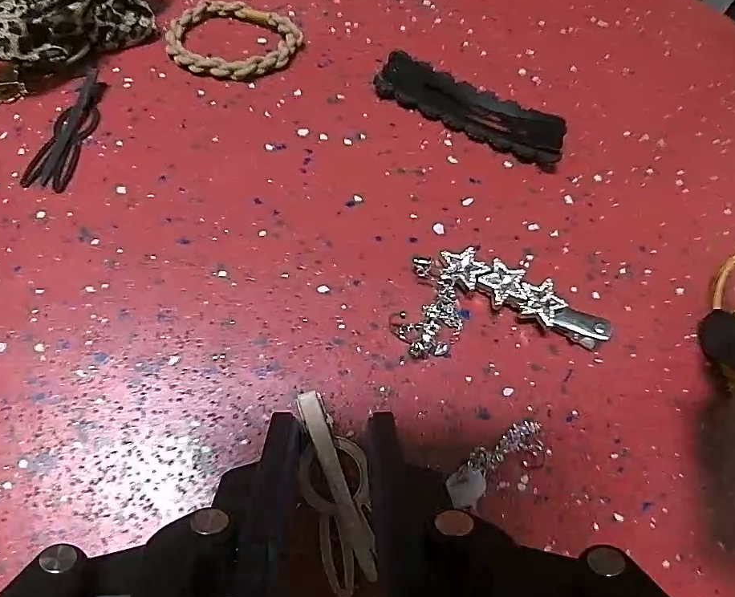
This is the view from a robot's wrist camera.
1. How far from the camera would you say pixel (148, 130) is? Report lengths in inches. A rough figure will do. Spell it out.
six inches
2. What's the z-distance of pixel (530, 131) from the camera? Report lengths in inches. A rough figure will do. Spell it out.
seven inches
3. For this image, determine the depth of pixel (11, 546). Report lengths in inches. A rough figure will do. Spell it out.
four inches
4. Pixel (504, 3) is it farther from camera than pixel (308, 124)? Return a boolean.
true
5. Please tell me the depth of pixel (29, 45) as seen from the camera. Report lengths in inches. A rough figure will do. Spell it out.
six inches
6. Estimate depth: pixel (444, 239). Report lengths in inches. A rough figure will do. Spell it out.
seven inches
